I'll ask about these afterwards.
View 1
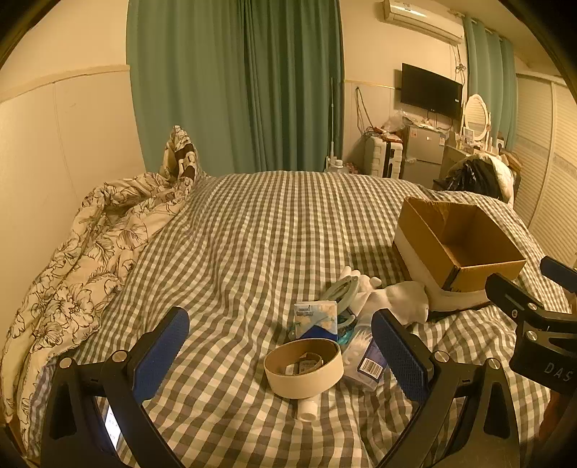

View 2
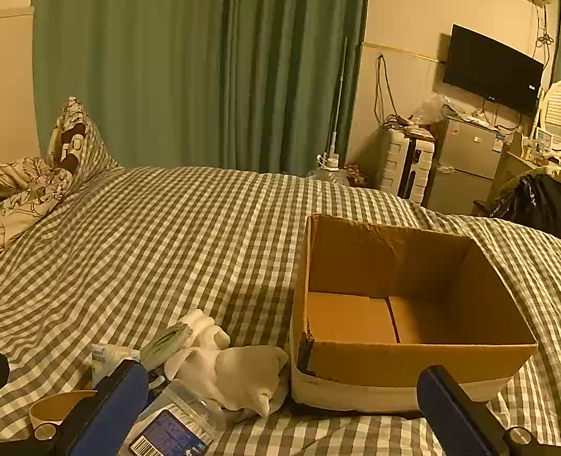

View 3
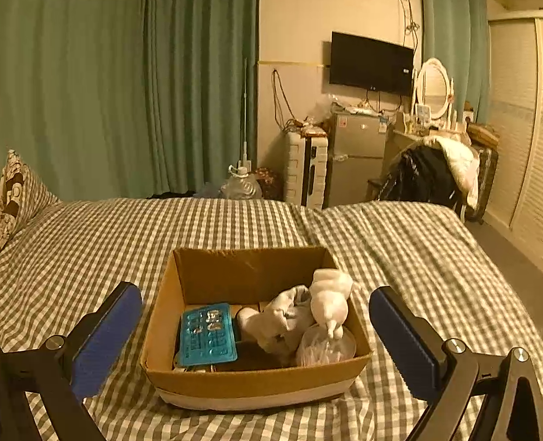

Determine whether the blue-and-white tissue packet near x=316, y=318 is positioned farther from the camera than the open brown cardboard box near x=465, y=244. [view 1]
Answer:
No.
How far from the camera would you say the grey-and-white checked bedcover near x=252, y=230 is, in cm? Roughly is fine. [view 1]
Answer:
47 centimeters.
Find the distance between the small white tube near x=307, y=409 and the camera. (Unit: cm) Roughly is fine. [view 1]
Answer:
17 centimeters.
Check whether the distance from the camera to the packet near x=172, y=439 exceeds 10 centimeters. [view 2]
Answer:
Yes.
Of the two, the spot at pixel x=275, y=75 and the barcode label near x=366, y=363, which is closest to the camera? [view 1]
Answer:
The barcode label near x=366, y=363.
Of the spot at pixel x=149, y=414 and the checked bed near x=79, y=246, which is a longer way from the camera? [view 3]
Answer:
The checked bed near x=79, y=246.
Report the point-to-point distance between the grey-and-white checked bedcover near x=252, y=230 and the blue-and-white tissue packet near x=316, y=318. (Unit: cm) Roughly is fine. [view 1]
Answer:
26 centimeters.
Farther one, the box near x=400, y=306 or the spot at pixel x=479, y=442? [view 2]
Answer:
The box near x=400, y=306.
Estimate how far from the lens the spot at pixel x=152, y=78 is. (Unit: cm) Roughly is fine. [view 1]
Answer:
63 centimeters.
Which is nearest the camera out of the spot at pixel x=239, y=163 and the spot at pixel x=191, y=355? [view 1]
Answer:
The spot at pixel x=191, y=355.
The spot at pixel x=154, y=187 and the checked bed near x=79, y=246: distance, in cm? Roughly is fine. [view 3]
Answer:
194 centimeters.
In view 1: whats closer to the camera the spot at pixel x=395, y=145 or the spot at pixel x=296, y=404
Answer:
The spot at pixel x=296, y=404.
